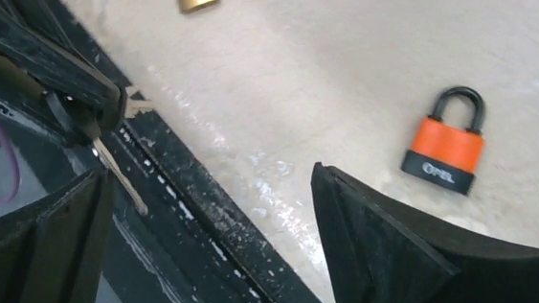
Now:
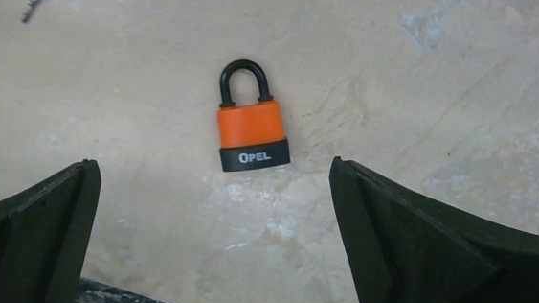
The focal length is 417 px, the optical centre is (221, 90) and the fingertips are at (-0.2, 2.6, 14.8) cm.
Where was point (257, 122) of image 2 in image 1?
[454, 146]
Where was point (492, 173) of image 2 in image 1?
out of view
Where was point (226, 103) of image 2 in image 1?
[434, 115]
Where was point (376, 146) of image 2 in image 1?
out of view
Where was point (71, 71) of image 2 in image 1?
[313, 25]
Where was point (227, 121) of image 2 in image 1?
[427, 130]
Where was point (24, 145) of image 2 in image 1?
[242, 61]
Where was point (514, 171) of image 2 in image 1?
out of view
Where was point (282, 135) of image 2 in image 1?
[471, 170]
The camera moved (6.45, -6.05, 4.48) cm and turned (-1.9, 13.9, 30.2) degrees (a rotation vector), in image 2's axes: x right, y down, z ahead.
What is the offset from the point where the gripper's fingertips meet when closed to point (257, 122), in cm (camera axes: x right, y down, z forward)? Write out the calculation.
In image 1: (454, 146)
Lens distortion: small
Without the rotation = (454, 146) rotated by (1.9, -13.9, -30.2) degrees = (333, 40)
Parallax in y = 40 - 122 = -82 px
Pixels from centre = 40 - 90 = -50 px
Depth = (focal length * move down - pixels from centre * move ahead) / parallax = (417 * (-6.05) - (-50) * 4.48) / (-82) = (-2522.85 - (-224)) / (-82) = -2298.85 / (-82) = 28.0 cm
Right of the camera = (x - centre x) * depth / focal length = (257 - 221) * 28.0 / 417 = 2.4 cm
Down from the camera = (y - centre y) * depth / focal length = (122 - 90) * 28.0 / 417 = 2.1 cm
From the fingertips = (right, down, depth) - fingertips = (2.4, 2.1, 28.0) - (-0.2, 2.6, 14.8) = (2.6, -0.5, 13.2) cm
If I closed now, would that point be between the fingertips? no
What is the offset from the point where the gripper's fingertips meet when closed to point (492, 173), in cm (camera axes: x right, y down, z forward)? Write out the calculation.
In image 1: out of view, so can't triangulate
Estimated depth: about 28.3 cm
Right of the camera: about 18.7 cm
Down from the camera: about 5.7 cm
From the fingertips = (right, down, depth) - fingertips = (18.7, 5.7, 28.3) - (-0.2, 2.6, 14.8) = (18.9, 3.1, 13.5) cm
If I closed now, would that point be between the fingertips? no
